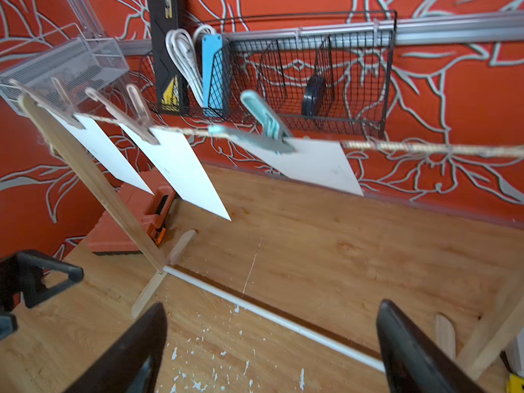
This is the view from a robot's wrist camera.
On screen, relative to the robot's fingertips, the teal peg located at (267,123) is higher.
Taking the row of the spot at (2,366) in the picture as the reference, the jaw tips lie above it.
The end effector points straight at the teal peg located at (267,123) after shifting 1 centimetre to the left and 3 centimetres up.
